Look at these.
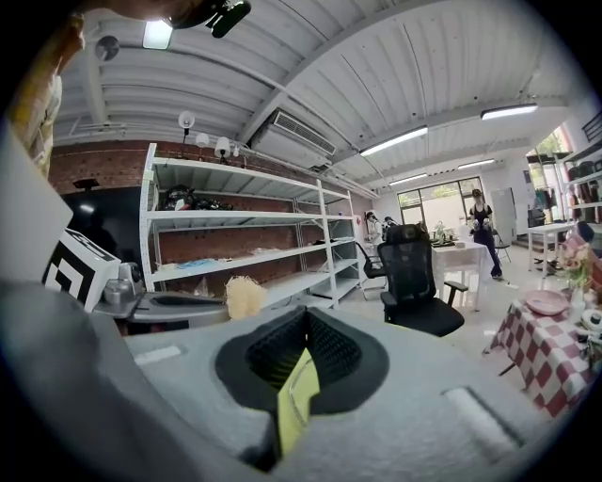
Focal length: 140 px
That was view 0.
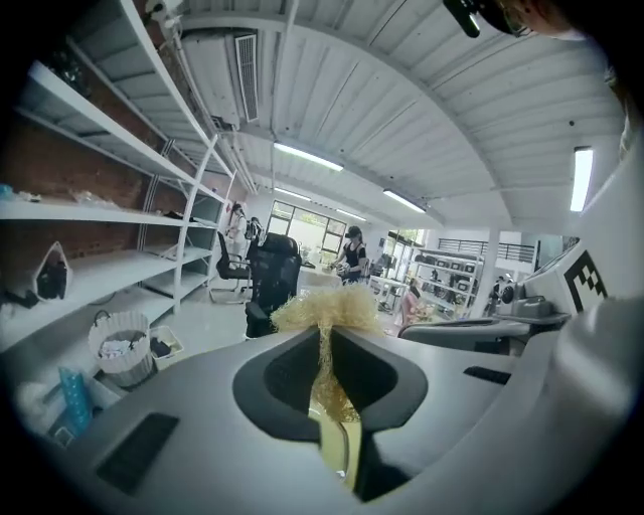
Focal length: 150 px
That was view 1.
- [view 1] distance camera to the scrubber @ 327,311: 10 centimetres
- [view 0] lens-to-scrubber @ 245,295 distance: 14 centimetres
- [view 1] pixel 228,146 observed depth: 219 centimetres
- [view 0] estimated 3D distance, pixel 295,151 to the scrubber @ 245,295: 249 centimetres
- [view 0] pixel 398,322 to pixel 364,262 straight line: 217 centimetres
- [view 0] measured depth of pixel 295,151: 215 centimetres
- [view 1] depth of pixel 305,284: 193 centimetres
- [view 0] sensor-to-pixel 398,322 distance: 83 centimetres
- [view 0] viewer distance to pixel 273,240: 218 centimetres
